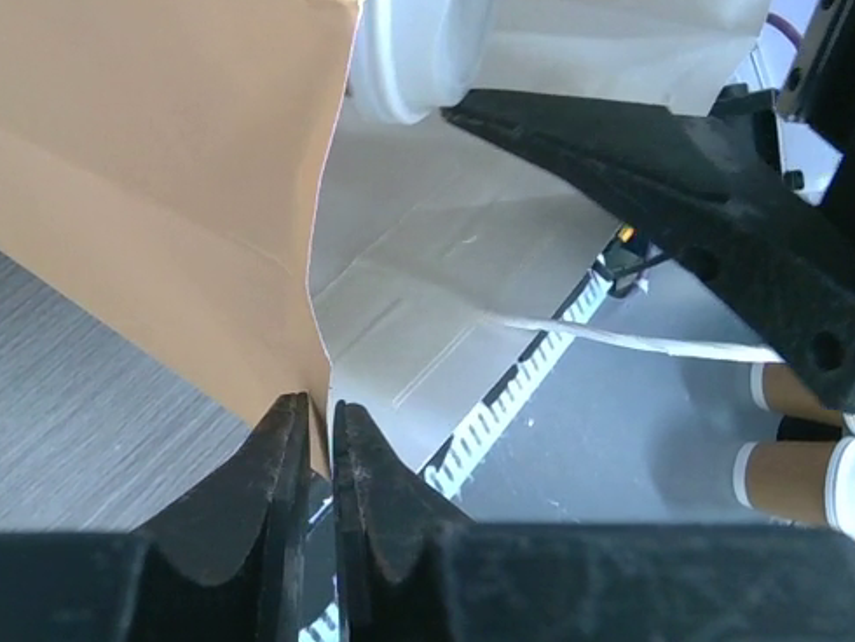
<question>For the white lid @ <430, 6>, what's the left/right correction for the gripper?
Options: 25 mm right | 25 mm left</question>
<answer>25 mm right</answer>
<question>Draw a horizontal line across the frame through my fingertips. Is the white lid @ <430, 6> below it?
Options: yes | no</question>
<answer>no</answer>
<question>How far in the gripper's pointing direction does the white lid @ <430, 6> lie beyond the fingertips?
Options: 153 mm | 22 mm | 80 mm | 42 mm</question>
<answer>80 mm</answer>
